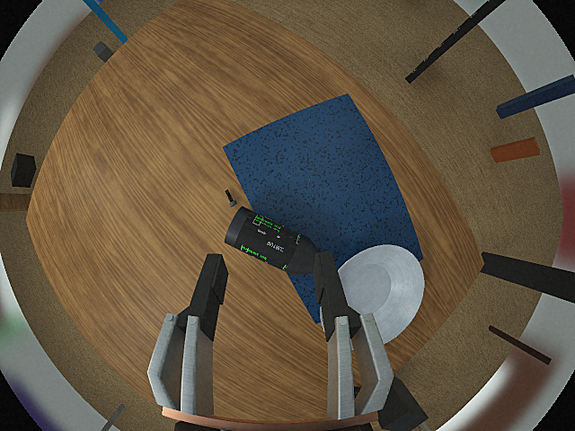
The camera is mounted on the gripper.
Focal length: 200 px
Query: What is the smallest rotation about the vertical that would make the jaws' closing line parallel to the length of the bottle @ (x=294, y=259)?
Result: Around 27°
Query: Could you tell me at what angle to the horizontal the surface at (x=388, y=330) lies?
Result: Around 54°
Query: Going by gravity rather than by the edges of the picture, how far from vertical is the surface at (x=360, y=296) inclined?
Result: Around 90°
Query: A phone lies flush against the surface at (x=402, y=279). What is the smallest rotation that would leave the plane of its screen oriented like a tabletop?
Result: Around 46°
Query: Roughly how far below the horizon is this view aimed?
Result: Around 87°
